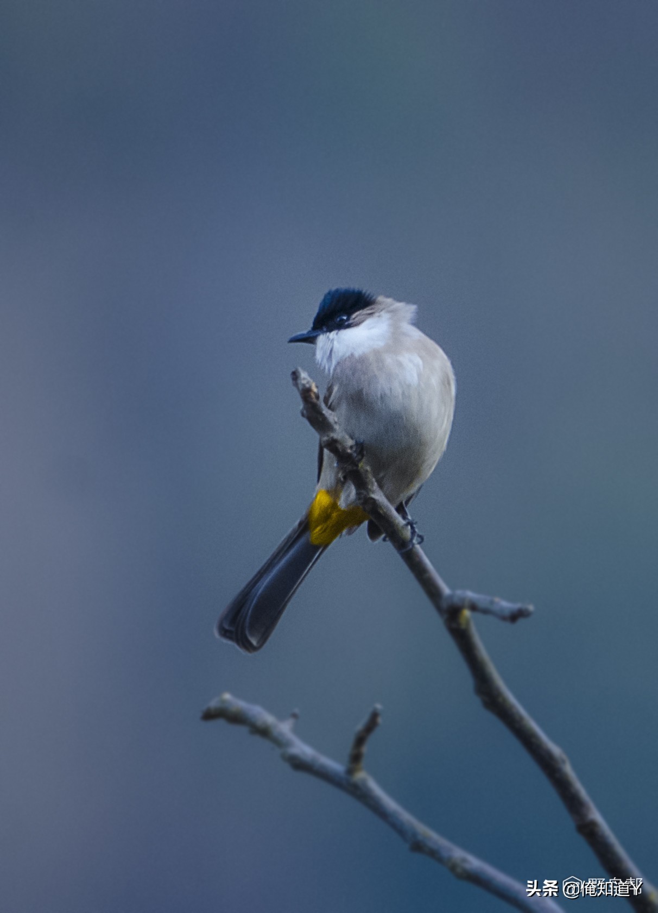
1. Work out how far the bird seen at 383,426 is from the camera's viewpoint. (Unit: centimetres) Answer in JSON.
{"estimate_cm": 53.9}
